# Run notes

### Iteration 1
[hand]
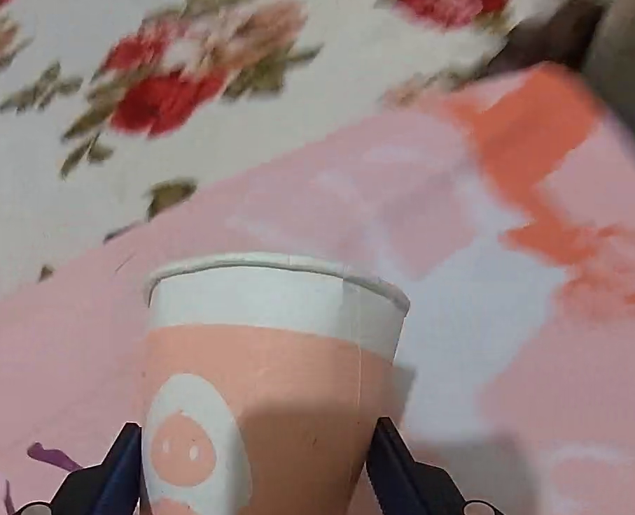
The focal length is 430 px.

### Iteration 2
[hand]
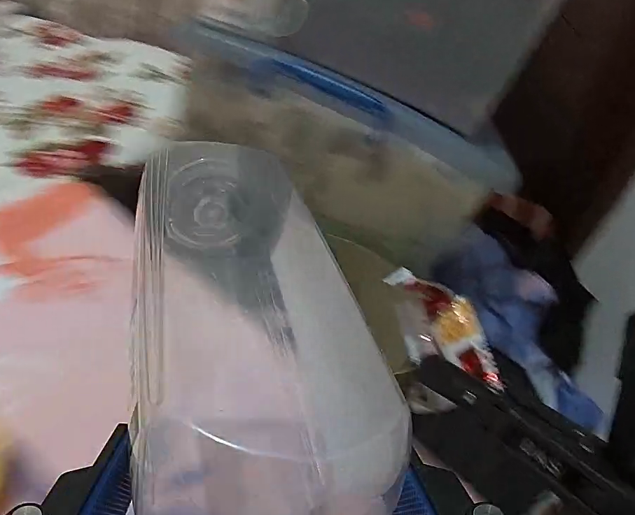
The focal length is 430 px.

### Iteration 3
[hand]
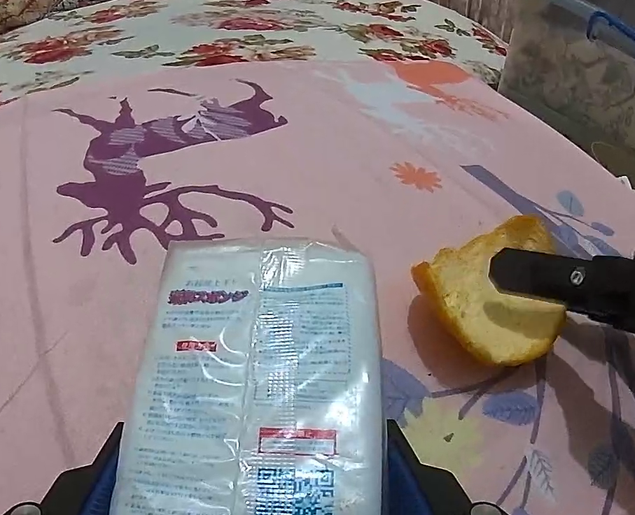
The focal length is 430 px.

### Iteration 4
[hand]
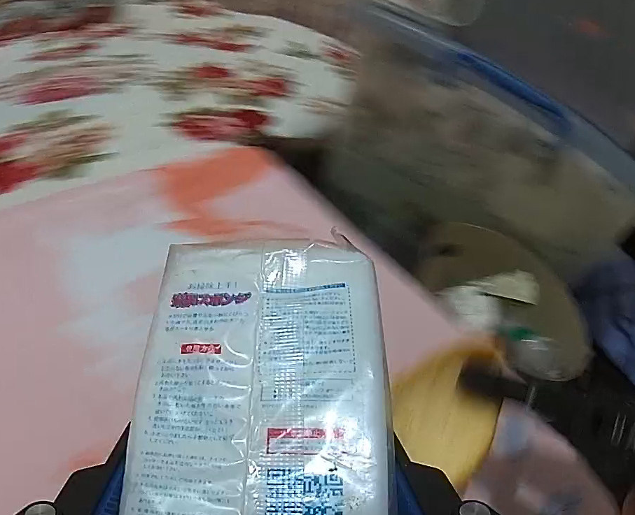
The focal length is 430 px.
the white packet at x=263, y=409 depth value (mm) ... 91
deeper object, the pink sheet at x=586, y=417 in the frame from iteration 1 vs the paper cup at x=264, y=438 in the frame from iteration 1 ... pink sheet
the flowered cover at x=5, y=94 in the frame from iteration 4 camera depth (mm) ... 626
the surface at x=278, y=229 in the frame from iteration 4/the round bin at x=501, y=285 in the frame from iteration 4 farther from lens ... round bin at x=501, y=285 in the frame from iteration 4
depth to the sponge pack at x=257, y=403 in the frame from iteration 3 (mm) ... 91
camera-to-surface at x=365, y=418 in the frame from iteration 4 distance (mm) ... 91
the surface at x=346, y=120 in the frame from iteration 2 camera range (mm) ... 485
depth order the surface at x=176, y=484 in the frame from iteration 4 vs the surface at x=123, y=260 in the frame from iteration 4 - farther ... surface at x=123, y=260 in the frame from iteration 4
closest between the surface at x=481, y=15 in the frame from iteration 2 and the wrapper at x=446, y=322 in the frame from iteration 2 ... wrapper at x=446, y=322 in the frame from iteration 2
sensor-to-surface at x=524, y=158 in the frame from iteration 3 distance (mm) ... 345
